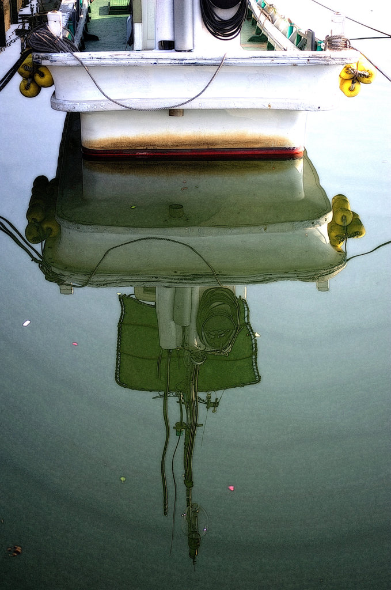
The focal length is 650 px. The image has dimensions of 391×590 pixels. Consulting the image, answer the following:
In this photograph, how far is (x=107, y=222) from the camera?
4.70 m

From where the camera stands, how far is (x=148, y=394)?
3.24 meters

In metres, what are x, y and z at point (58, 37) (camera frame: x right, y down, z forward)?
(-1.07, -2.01, 5.03)

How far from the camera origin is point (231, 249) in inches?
171

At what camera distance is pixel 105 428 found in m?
2.99

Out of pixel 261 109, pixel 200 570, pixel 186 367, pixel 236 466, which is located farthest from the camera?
pixel 261 109

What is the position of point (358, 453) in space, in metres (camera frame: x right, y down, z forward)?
(0.72, 0.71, 2.87)

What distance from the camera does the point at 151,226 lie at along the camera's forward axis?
15.1ft

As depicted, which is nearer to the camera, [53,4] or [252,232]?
[252,232]

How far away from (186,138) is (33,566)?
399cm

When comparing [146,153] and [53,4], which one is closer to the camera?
[146,153]

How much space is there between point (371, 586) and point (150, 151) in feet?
13.7

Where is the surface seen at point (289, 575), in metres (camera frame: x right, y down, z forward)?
(0.34, 1.00, 2.31)

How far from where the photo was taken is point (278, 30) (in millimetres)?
7523

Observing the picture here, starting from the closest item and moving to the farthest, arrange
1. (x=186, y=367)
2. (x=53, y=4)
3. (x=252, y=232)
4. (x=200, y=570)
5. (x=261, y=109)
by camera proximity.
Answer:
(x=200, y=570) → (x=186, y=367) → (x=252, y=232) → (x=261, y=109) → (x=53, y=4)

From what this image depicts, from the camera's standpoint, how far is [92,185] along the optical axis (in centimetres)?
531

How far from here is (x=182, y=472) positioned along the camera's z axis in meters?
2.76

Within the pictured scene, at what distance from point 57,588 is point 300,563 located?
0.87 m

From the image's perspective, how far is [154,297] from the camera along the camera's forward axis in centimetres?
390

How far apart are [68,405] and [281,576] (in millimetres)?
1339

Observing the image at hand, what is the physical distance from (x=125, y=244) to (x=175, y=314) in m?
0.90

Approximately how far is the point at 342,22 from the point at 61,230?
275 centimetres

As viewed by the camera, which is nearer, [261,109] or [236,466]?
[236,466]
